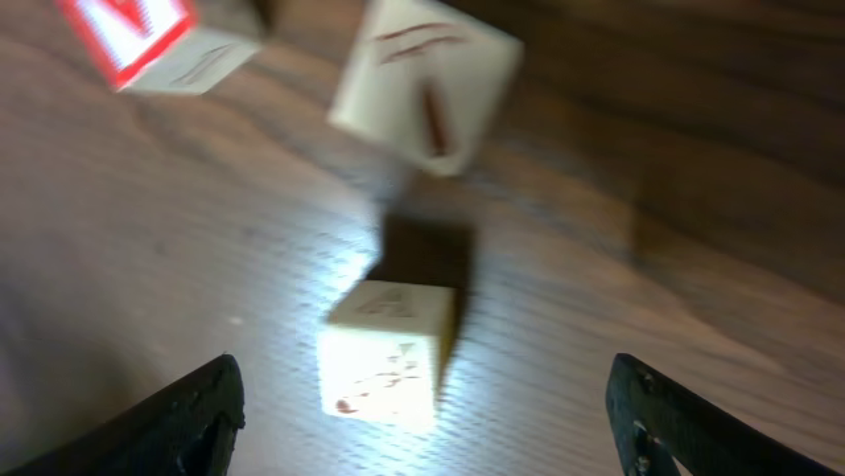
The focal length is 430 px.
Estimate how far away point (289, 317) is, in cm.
15.0
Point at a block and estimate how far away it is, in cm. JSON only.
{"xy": [432, 60], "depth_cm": 8.9}
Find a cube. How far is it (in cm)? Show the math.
Pixel: (386, 336)
Edge pixels: (372, 420), (394, 283)
Apparent size = √((394 - 372)² + (420 - 283)²) = 139 px
True size ≈ 3.9 cm
Distance from the camera = focal length × true size / apparent size = 430 × 3.9 / 139 = 12.1 cm
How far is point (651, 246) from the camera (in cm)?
11.7
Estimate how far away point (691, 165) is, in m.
0.110
